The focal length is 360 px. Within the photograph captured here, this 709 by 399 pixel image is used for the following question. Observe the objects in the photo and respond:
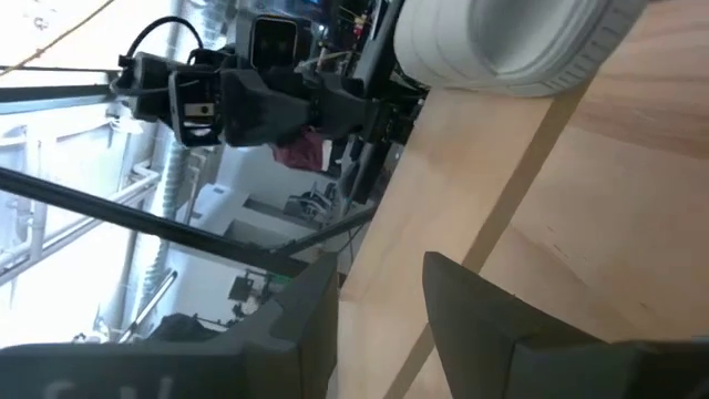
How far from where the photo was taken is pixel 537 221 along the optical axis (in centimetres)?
35.5

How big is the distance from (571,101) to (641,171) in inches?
7.27

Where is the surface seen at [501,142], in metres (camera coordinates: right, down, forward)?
(0.068, -0.028, 0.165)

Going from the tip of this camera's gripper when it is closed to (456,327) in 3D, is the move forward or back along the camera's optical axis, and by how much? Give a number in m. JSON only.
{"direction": "back", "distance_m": 0.028}

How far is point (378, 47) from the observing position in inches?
39.54

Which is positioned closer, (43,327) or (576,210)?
(576,210)

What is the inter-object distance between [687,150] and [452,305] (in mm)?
259

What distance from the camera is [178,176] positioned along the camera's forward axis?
4174 mm

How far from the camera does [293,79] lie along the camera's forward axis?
331mm

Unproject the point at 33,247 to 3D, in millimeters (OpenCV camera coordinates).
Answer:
(-2649, 362, 2945)

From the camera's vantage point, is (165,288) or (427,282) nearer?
(427,282)

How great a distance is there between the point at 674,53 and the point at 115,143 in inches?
172.02

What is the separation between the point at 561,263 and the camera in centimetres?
30.8

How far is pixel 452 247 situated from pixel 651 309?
0.503 feet

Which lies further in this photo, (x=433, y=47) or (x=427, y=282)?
(x=433, y=47)

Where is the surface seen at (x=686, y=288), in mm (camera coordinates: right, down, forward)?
(197, 50, 211)

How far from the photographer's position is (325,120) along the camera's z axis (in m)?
0.329

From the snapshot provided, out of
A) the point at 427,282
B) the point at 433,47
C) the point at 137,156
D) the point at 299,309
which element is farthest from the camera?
the point at 137,156

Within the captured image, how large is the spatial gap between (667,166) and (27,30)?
350.4 cm

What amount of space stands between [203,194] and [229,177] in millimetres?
366

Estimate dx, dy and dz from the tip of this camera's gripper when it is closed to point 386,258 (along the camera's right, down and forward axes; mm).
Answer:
(15, 26, 183)

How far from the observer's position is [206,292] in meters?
4.748

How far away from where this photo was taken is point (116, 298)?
4.177 m

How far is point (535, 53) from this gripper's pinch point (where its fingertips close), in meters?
0.087

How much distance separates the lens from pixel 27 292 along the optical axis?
120.56 inches

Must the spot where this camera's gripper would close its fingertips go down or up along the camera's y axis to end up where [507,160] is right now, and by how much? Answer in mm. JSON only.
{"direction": "up", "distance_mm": 37}

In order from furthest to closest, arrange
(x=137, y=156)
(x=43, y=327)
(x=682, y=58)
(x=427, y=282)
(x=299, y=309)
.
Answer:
1. (x=137, y=156)
2. (x=43, y=327)
3. (x=682, y=58)
4. (x=427, y=282)
5. (x=299, y=309)
